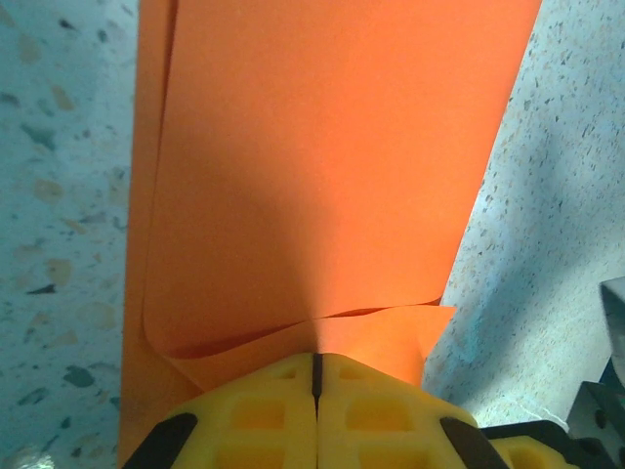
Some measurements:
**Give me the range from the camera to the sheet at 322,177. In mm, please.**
77

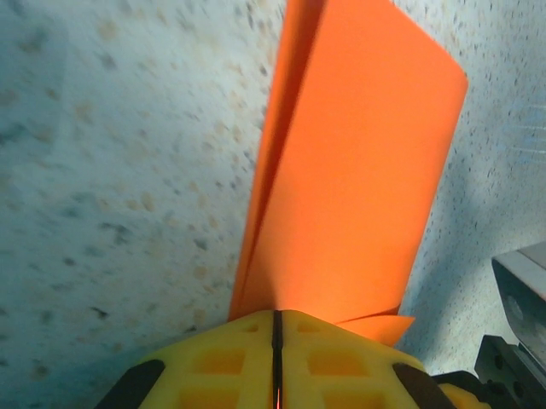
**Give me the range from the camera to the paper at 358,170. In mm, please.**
104

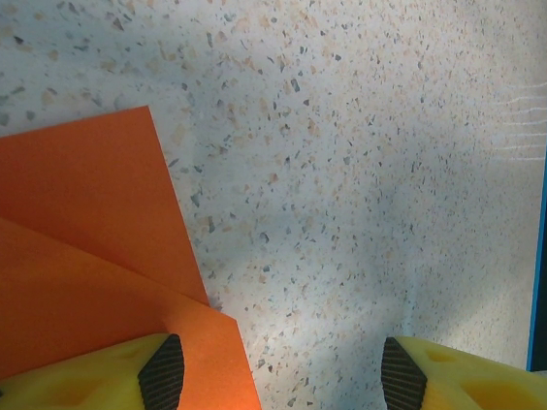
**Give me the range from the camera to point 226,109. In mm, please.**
108

